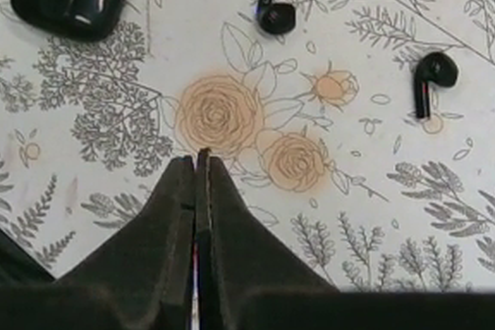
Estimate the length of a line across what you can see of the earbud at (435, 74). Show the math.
Real span ≈ 2.4 cm
Edge pixels: (414, 100), (449, 58)
Apparent span = √((449 − 414)² + (100 − 58)²) = 55 px
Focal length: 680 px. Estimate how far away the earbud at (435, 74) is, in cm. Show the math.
Depth = focal length × real span / apparent span = 680 × 2.4 / 55 = 29.7 cm
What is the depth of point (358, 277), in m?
0.305
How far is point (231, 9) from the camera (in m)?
0.321
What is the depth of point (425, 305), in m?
0.034
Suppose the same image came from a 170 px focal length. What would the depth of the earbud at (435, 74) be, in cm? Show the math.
Depth = focal length × real span / apparent span = 170 × 2.4 / 55 = 7.4 cm
